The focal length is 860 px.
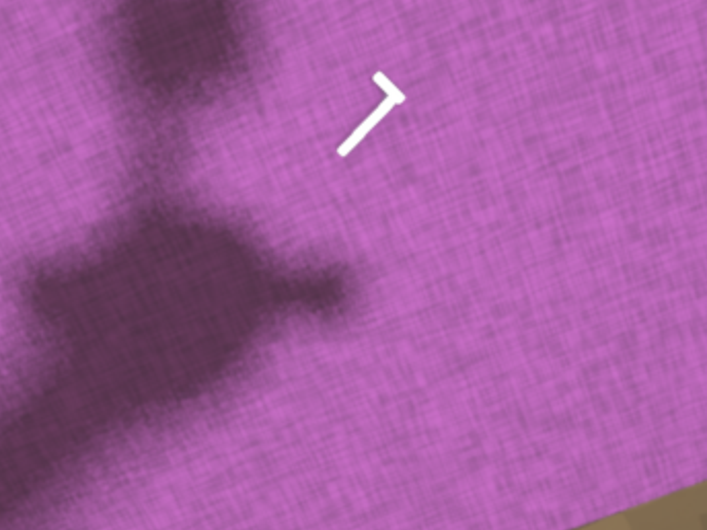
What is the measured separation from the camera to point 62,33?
0.362m

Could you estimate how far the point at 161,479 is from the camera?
16.29 inches

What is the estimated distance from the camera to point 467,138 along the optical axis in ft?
1.267

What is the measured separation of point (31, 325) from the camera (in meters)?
0.390

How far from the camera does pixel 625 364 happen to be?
418 millimetres

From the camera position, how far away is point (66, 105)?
1.209ft

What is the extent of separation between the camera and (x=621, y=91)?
0.387 metres

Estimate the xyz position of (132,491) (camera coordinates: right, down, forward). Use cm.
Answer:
(-10.9, 11.2, 41.4)

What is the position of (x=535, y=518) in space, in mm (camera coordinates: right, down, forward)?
(90, 127, 434)

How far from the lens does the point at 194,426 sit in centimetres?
40.9

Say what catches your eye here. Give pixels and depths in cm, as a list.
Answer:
- hex key [375, 116]: 37.5 cm
